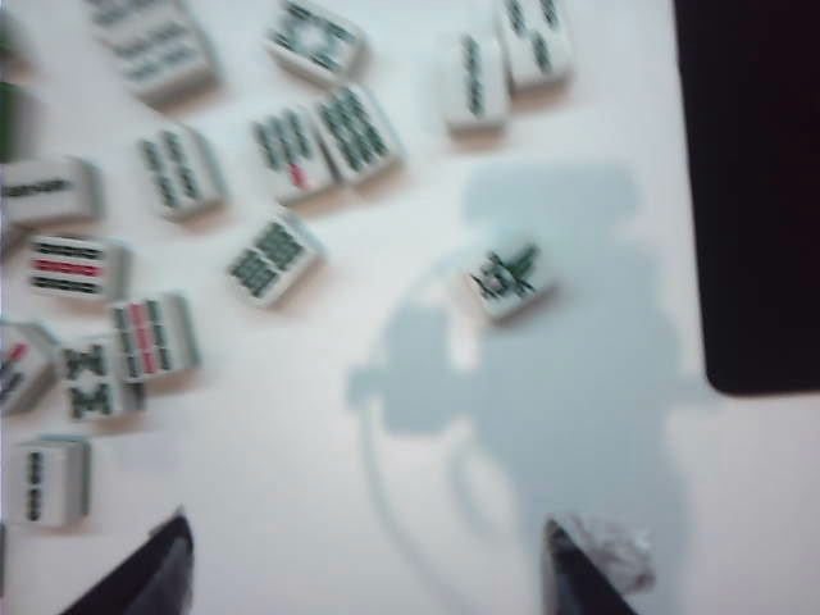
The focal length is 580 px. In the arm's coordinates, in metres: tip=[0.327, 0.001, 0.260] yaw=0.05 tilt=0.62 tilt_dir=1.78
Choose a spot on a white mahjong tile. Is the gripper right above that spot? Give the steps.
White mahjong tile: at (309, 39)
Where the gripper would land: (446, 421)
Gap right in the picture ≈ -0.074 m
Gap up in the picture ≈ 0.199 m
Picture right, in the arm's axes = (cos(yaw), sin(yaw)) = (cos(0.05), sin(0.05)) = (0.999, 0.050)
Picture up, in the arm's axes = (-sin(yaw), cos(yaw)) = (-0.050, 0.999)
Move = gap right × picture right + gap up × picture up = -0.074 × (0.999, 0.050) + 0.199 × (-0.050, 0.999) = (-0.084, 0.195) m
Goal = tip + move = (0.327, 0.001) + (-0.084, 0.195) = (0.243, 0.196) m
Distance to move = √((-0.084)² + 0.195²) = 0.212 m
Lined up (within 0.02 m)? 0.212 ≥ 0.02, so no
